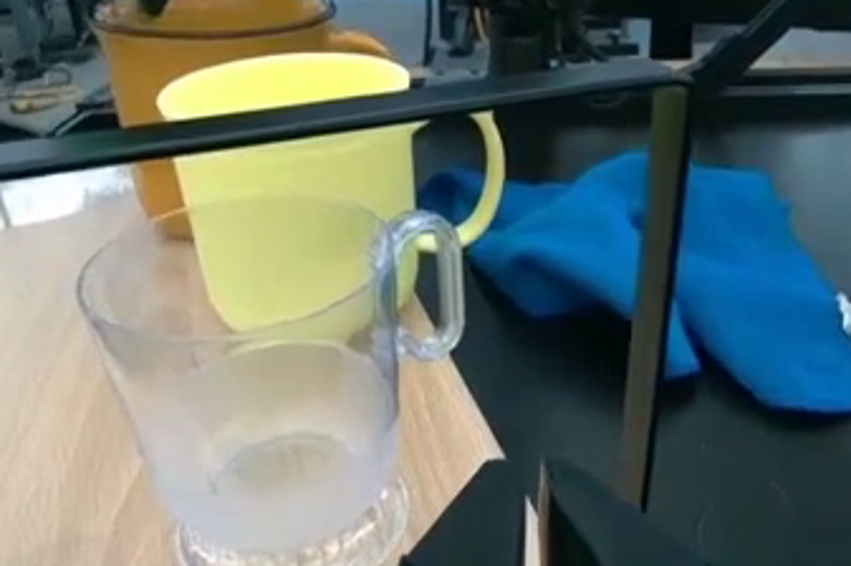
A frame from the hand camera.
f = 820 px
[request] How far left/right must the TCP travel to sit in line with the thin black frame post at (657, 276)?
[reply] 2.3 cm right
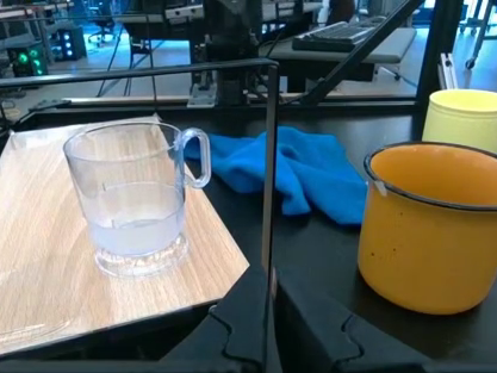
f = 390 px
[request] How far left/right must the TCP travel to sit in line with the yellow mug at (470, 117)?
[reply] 24.4 cm right
